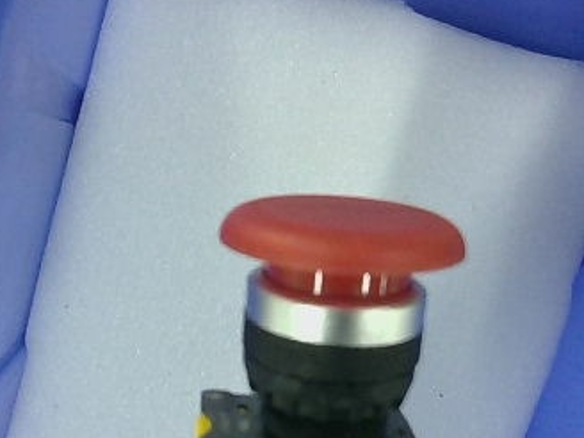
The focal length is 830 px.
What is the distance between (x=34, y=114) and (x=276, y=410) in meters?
0.101

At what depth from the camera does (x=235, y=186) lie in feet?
0.875

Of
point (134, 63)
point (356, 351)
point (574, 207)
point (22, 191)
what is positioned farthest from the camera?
point (574, 207)

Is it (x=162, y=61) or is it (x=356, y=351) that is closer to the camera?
(x=356, y=351)

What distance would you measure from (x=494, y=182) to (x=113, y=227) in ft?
0.411

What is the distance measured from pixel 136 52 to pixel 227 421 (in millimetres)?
149

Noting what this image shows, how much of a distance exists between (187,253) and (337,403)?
0.140 m

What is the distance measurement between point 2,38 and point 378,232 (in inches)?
3.03

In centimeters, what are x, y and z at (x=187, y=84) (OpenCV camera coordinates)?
(-3.3, -4.2, 26.2)

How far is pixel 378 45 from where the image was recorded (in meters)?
0.270

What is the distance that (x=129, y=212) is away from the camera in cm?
26.2

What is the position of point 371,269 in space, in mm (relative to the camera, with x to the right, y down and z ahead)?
(12, 8, 131)

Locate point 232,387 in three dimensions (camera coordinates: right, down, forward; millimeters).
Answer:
(-20, 56, 270)

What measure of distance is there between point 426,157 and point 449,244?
139mm

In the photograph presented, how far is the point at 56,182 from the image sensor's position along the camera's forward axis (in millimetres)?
248

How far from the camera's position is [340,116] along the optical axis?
27.0 centimetres

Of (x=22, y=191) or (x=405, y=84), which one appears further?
(x=405, y=84)

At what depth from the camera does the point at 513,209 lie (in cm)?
28.0

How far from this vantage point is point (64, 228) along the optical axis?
0.850 feet

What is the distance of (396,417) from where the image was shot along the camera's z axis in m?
0.150

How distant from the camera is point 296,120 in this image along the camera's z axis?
268mm

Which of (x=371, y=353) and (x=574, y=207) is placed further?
(x=574, y=207)

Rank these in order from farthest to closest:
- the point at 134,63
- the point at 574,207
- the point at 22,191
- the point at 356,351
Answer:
the point at 574,207 → the point at 134,63 → the point at 22,191 → the point at 356,351
